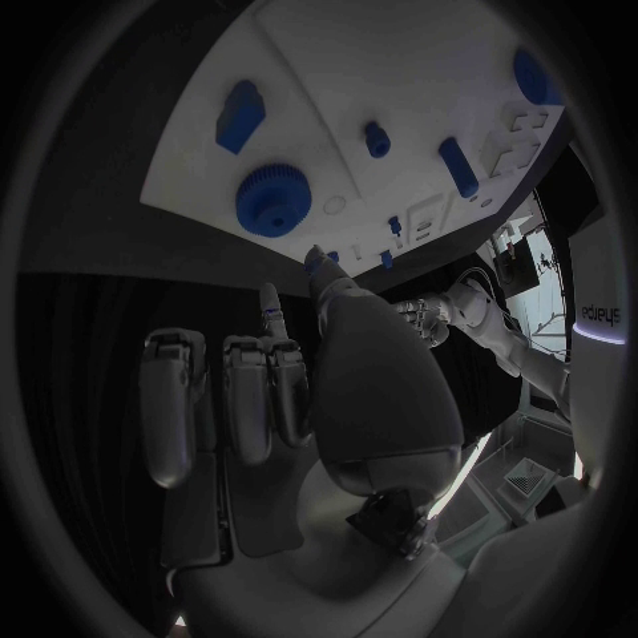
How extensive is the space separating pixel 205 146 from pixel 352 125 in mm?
84

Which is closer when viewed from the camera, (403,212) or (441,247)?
(403,212)

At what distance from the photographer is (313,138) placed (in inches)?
3.67

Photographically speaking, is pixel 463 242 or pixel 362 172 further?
pixel 463 242

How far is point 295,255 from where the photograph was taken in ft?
0.749

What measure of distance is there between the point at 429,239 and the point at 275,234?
0.321 meters

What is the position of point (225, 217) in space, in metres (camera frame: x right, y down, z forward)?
(-0.073, -0.066, 0.127)

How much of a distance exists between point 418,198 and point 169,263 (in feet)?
0.958

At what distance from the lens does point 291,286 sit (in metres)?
0.345

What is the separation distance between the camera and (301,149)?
0.098 metres

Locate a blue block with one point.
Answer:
[239,116]

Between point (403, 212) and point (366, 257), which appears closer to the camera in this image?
point (403, 212)

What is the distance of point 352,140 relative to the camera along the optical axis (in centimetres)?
8.6

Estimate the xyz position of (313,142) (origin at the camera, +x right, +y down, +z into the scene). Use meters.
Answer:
(-0.001, -0.092, 0.096)

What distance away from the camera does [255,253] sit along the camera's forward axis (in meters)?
0.203

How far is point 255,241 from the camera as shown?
6.78 inches

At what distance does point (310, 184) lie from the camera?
12.9 centimetres

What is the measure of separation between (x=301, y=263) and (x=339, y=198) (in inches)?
4.78
